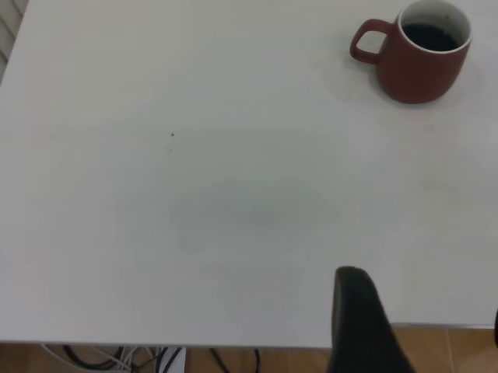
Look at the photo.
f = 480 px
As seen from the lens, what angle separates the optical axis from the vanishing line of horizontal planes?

approximately 65 deg

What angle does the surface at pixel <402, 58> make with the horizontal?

approximately 87 deg

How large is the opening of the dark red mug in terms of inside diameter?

approximately 6.9 cm

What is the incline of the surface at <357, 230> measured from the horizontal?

approximately 0 deg

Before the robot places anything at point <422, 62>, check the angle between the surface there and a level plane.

approximately 88 deg

